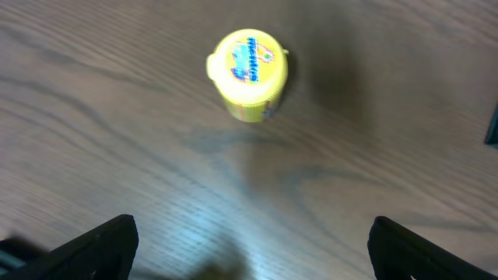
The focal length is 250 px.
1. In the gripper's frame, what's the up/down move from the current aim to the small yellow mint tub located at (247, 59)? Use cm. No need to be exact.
Seen from the wrist camera, the small yellow mint tub sits off the gripper axis vertically, at 5cm up.
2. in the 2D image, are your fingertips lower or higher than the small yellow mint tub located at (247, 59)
In the 2D image, the fingertips appear lower than the small yellow mint tub located at (247, 59).
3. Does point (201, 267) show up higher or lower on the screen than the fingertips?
In the picture, point (201, 267) appears lower than the fingertips.
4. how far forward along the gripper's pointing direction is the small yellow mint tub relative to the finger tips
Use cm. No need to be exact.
The axial distance from the jaws to the small yellow mint tub is 11cm.
